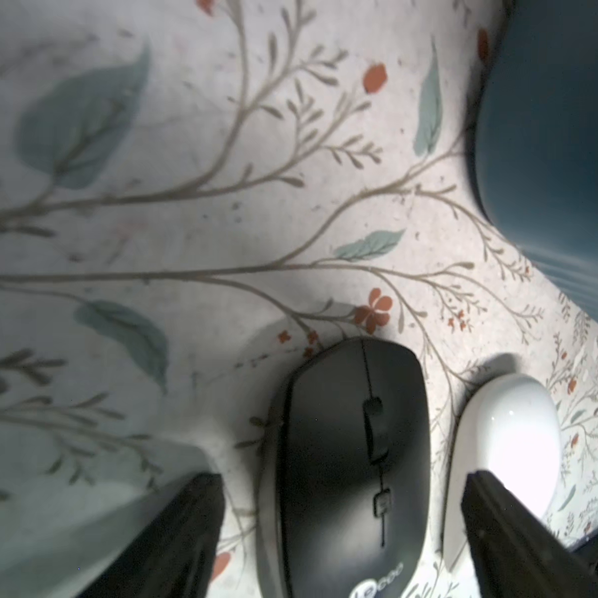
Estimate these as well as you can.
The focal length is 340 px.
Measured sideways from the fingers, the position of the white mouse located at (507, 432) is seven centimetres right.
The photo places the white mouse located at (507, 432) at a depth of fourteen centimetres.
